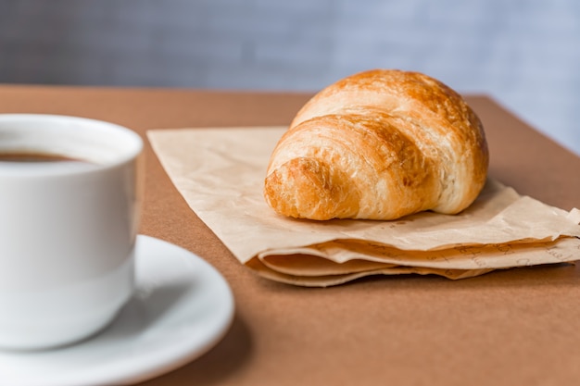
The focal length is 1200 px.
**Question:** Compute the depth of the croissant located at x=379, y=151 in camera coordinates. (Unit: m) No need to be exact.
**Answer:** 0.60 m

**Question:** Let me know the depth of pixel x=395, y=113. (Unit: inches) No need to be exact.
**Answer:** 24 in

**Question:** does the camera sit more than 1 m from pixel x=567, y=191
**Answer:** No

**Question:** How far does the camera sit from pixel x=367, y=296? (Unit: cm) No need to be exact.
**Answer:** 53 cm

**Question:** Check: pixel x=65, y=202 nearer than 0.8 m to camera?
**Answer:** Yes

